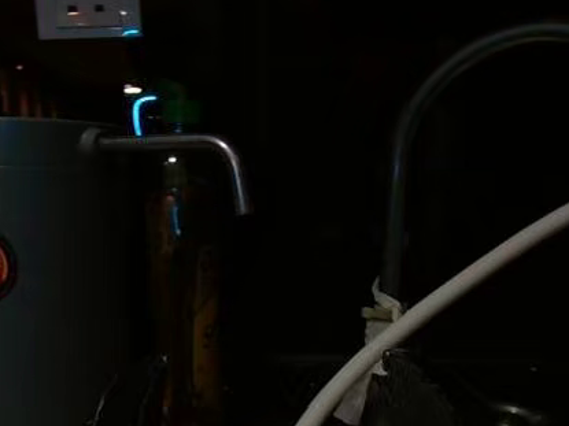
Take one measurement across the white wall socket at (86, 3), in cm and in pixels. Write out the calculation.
Actual span ≈ 8.1 cm
Edge pixels: (36, 5), (138, 1)
Span in pixels = √((138 − 36)² + (5 − 1)²) = 102 px
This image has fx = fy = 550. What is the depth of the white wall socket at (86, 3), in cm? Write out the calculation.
Depth = focal length × actual span / span in pixels = 550 × 8.1 / 102 = 43.7 cm
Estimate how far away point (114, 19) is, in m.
0.429
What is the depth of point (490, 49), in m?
0.347
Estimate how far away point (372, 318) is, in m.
0.419
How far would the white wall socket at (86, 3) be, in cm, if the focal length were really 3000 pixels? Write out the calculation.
Depth = focal length × actual span / span in pixels = 3000 × 8.1 / 102 = 238.2 cm
